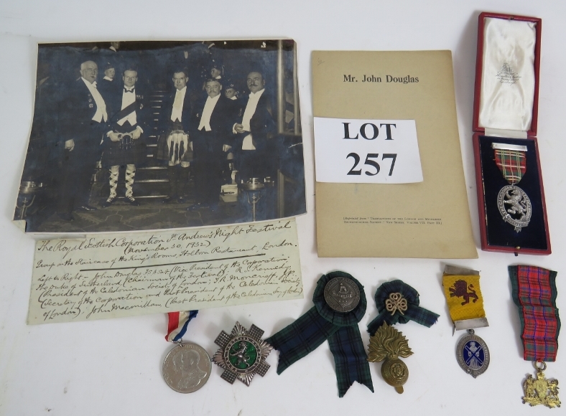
Query: Please tell me the depth of pixel (x=228, y=187) as seen from the camera. [cm]
Result: 55.5 centimeters.
Query: At what distance from the camera does the vintage black and white photograph @ (x=162, y=136) appear in cm?
Result: 56.6 centimeters.
Query: is the handwritten card @ (x=163, y=271) further away than 100 centimeters from cam
Result: No.
Query: The booklet cover @ (x=385, y=200) is how far from the camera in cm?
Result: 56.9 centimeters.
Query: If I'm looking through this camera, how far away is the medal on tartan rosette @ (x=537, y=330) in cm?
Result: 54.3 centimeters.
Query: How far off is the red presentation case @ (x=495, y=178) from whoever took this picture in cm?
Result: 58.3 centimeters.
